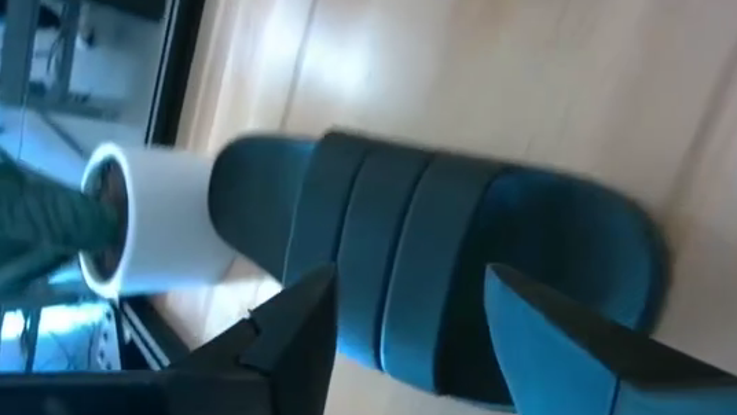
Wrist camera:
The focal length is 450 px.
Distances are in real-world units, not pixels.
straight-line distance the spot at 178,337 to the spot at 160,330: 17 mm
closer to viewer the spot at 420,209 vs the spot at 178,337: the spot at 420,209
depth to the spot at 464,6: 193 mm
